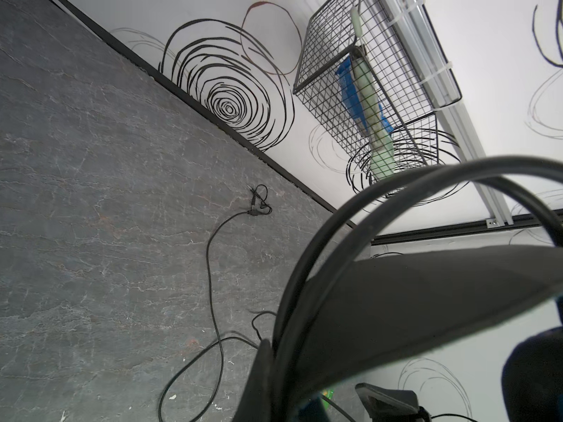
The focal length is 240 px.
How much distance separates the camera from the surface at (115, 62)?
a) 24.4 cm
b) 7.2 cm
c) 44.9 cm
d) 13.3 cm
c
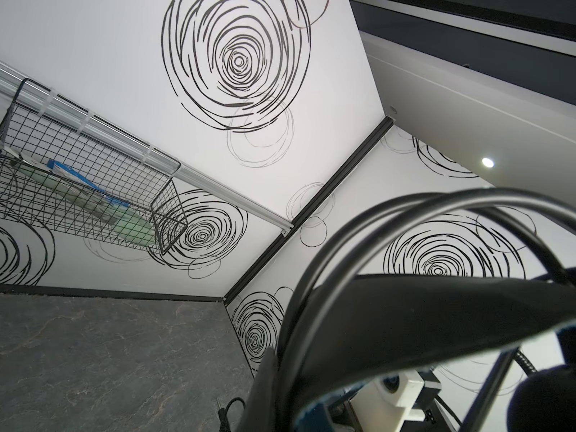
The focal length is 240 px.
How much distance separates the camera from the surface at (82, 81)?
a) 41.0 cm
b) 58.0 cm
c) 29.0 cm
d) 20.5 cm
a
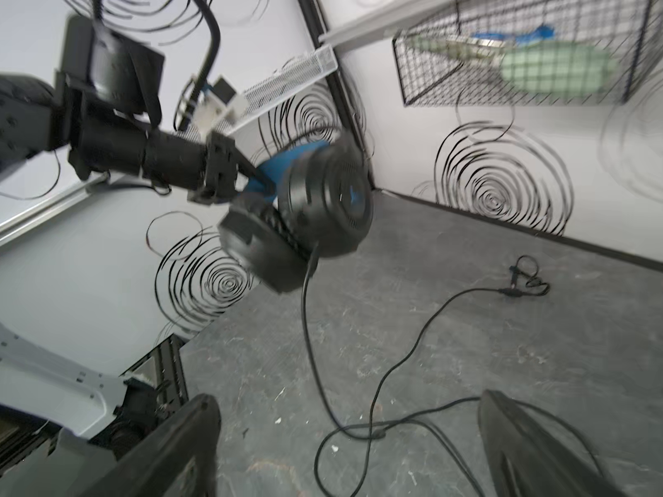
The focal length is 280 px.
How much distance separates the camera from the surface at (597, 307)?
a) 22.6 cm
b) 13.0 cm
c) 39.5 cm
c
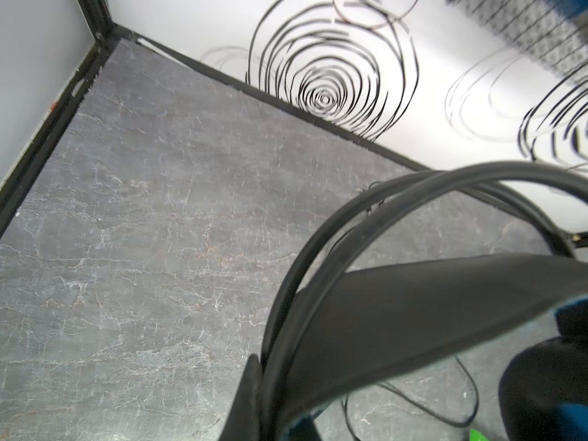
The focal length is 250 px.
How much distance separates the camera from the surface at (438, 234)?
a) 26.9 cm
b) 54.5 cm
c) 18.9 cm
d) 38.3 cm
b
